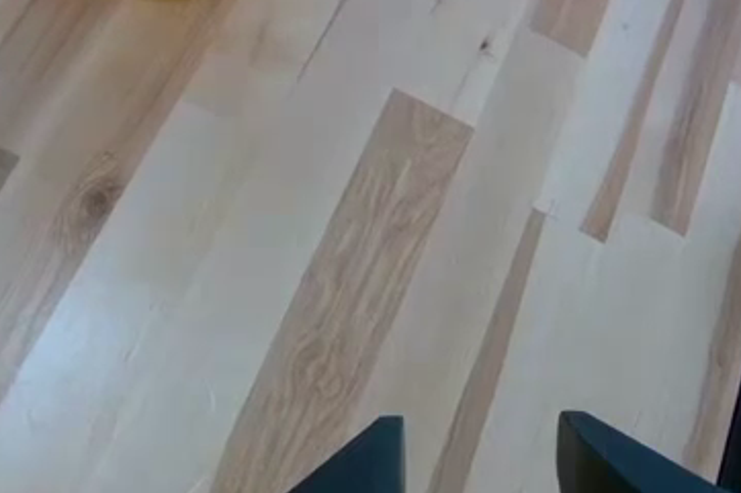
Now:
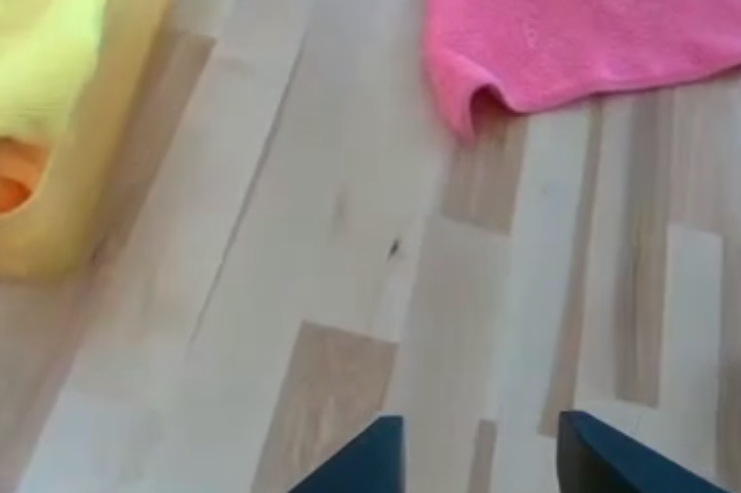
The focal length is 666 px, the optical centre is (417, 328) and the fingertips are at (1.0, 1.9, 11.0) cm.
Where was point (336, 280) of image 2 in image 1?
[428, 60]
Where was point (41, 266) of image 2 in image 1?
out of view
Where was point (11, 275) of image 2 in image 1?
out of view
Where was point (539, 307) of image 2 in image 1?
[601, 126]
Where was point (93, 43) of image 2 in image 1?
out of view
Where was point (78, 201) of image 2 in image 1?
out of view
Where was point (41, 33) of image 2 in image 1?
out of view
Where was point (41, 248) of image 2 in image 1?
out of view
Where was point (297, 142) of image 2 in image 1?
out of view
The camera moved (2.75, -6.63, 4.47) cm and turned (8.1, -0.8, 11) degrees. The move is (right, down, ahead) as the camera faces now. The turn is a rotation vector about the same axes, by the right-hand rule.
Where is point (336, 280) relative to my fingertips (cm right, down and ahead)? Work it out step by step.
Match in image 1: (428, 60)
Lens distortion: small
Corrected for the turn = (428, 60) rotated by (-8.1, 0.8, -11) degrees = (396, 165)
Parallax in y = 165 - 280 = -115 px
Pixels from centre = 165 - 328 = -163 px
Depth = (focal length * move down - pixels from centre * move ahead) / parallax = (666 * (-6.63) - (-163) * 4.47) / (-115) = (-4415.58 - (-728.61)) / (-115) = -3686.97 / (-115) = 32.1 cm
Right of the camera = (x - centre x) * depth / focal length = (336 - 417) * 32.1 / 666 = -3.9 cm
Down from the camera = (y - centre y) * depth / focal length = (280 - 328) * 32.1 / 666 = -2.3 cm
Offset = (right, down, depth) - fingertips = (-3.9, -2.3, 32.1) - (1.0, 1.9, 11.0) = (-4.9, -4.2, 21.1) cm
Is that point where the fingertips would close? no
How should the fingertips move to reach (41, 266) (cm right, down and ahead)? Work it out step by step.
Match in image 1: out of view, so can't triangulate
Depth by eye: about 27.8 cm
Right of the camera: about -15.9 cm
Down from the camera: about -2.6 cm
Offset = (right, down, depth) - fingertips = (-15.9, -2.6, 27.8) - (1.0, 1.9, 11.0) = (-16.9, -4.5, 16.8) cm
Is that point where the fingertips would close? no
